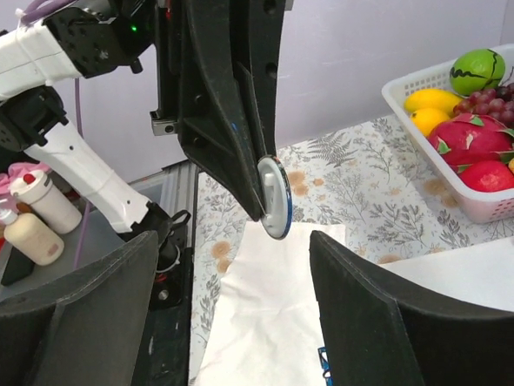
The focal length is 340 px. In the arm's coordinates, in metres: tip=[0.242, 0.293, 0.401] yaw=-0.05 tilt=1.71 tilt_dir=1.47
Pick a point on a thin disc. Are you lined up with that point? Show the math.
Thin disc: pixel (277, 192)
Spot straight below the gripper: below the picture
Gap right in the picture ≈ 0.022 m
Gap up in the picture ≈ 0.027 m
Picture right, in the arm's axes = (cos(yaw), sin(yaw)) = (cos(-0.05), sin(-0.05)) = (0.999, -0.050)
Picture up, in the arm's axes = (-sin(yaw), cos(yaw)) = (0.050, 0.999)
Move = gap right × picture right + gap up × picture up = 0.022 × (0.999, -0.050) + 0.027 × (0.050, 0.999) = (0.023, 0.026) m
Target = tip + move = (0.242, 0.293) + (0.023, 0.026) = (0.265, 0.319) m
Length of the move = √(0.023² + 0.026²) = 0.035 m
Lined up (within 0.02 m)? 0.035 ≥ 0.02, so no
